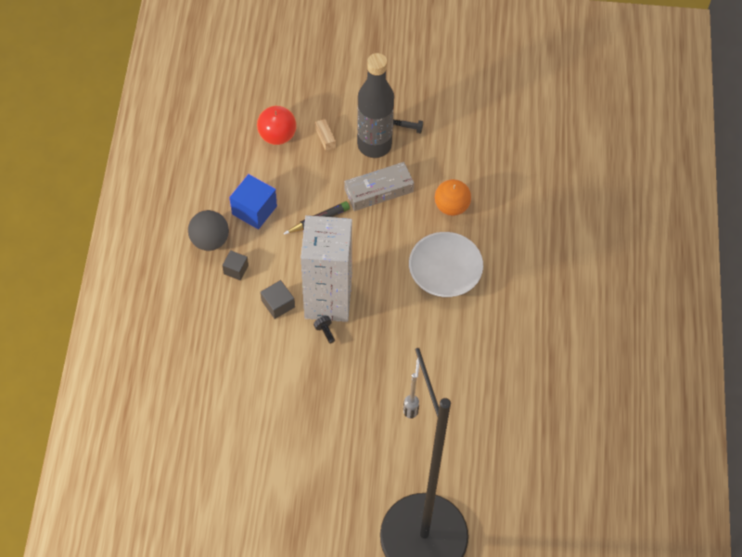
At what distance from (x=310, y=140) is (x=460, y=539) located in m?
0.75

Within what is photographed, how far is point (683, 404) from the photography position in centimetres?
212.9

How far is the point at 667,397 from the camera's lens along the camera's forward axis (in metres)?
2.13

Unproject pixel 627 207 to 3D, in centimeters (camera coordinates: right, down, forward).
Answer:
(43.1, -11.9, 229.8)

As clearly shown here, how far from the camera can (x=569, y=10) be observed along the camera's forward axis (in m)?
2.50

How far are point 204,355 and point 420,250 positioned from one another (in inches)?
15.33

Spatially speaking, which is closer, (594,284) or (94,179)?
(594,284)

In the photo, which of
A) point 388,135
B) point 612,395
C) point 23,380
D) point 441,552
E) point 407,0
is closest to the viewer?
point 441,552

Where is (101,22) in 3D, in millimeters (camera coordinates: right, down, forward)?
(-678, -643, 3442)

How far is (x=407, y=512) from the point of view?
2025 millimetres

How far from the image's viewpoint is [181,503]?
204.1cm

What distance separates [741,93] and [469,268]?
1.698ft

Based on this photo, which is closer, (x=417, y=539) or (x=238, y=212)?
(x=417, y=539)

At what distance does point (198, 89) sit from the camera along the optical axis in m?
2.40

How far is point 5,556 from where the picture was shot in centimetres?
278.9

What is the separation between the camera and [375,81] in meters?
2.17

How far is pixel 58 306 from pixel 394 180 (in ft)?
3.60
